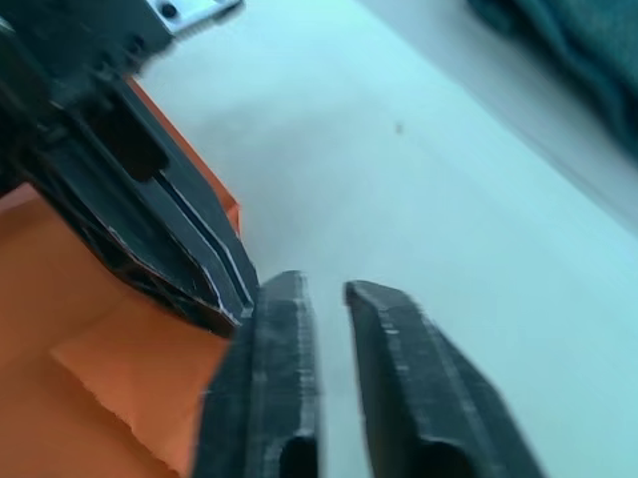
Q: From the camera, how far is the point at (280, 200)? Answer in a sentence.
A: Seen from the camera, the point at (280, 200) lies at a depth of 190 mm.
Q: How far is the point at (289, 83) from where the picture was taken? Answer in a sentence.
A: The camera is separated from the point at (289, 83) by 231 mm.
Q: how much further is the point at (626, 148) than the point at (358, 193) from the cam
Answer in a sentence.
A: The distance from the camera to the point at (626, 148) exceeds that to the point at (358, 193) by 78 mm.
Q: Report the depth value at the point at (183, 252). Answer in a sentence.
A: The camera is separated from the point at (183, 252) by 129 mm.
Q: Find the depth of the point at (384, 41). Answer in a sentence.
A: The point at (384, 41) sits 278 mm from the camera.
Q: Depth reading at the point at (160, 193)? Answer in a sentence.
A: The distance between the lens and the point at (160, 193) is 128 mm.
